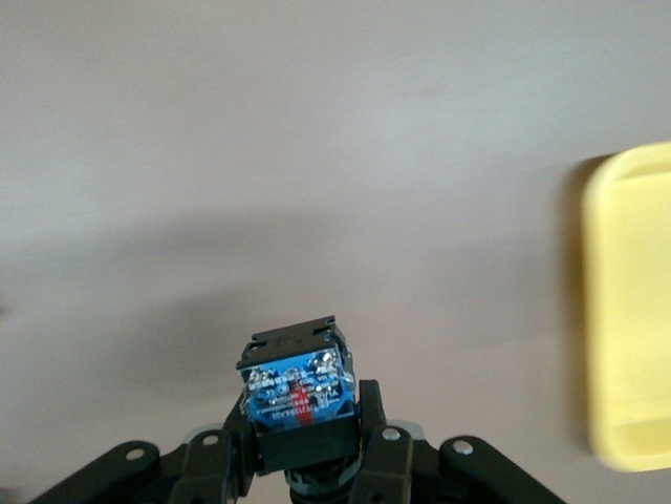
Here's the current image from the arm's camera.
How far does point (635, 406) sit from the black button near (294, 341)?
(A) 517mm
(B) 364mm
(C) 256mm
(B)
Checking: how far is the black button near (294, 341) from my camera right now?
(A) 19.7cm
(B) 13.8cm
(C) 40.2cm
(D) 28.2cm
(B)
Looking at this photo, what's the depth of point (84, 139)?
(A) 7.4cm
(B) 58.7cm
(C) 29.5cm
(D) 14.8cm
(C)
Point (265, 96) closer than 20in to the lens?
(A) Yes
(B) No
(A)
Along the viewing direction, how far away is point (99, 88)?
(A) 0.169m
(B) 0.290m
(B)
